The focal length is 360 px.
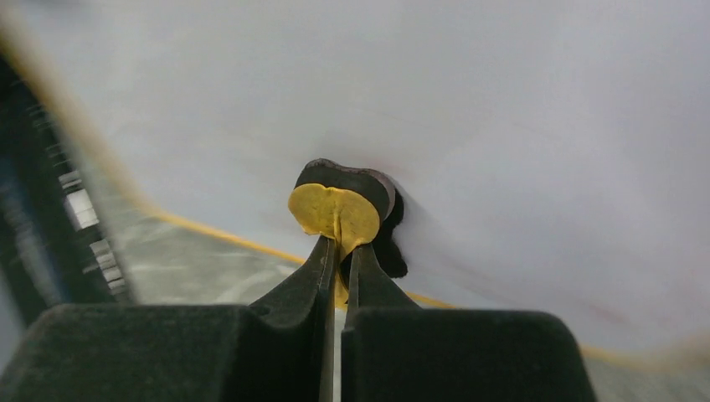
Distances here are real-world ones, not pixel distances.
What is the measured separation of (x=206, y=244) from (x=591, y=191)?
252mm

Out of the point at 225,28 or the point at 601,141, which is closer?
the point at 601,141

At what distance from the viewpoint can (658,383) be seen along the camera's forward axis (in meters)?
0.195

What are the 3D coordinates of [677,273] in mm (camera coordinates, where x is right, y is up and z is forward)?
(166, -39, 189)

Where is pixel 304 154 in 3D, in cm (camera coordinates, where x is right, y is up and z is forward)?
(-3.8, 2.9, 24.0)

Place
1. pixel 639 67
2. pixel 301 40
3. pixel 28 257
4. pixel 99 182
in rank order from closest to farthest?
pixel 639 67 → pixel 301 40 → pixel 99 182 → pixel 28 257

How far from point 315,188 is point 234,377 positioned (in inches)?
3.63

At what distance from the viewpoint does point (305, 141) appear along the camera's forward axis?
0.239 meters

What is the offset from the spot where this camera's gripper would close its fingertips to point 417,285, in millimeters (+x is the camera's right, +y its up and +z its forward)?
(40, -35, 77)

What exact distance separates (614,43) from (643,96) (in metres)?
0.032

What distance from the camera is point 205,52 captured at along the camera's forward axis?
25.4 centimetres

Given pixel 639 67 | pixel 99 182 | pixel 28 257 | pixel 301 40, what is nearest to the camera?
pixel 639 67

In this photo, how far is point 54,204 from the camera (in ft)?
0.988

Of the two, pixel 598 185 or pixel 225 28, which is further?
pixel 225 28

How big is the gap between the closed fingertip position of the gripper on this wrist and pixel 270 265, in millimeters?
122

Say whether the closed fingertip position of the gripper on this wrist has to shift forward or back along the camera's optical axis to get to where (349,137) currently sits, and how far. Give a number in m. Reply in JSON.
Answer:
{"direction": "forward", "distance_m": 0.081}

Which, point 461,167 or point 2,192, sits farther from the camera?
point 2,192

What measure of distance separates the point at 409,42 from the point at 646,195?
154mm

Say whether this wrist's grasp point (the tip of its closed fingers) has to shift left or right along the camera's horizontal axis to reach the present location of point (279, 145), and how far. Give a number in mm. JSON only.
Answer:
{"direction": "left", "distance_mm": 50}

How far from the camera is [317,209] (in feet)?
0.408

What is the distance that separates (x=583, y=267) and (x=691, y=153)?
0.077 meters

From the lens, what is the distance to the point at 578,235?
20.0 centimetres

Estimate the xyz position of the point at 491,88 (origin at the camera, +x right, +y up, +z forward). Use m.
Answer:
(0.074, 0.063, 0.206)

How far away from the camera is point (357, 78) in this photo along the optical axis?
22.6cm

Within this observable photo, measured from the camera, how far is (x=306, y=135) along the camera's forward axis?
0.238m

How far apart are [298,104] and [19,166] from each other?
26.2 centimetres

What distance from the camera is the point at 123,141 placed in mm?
279
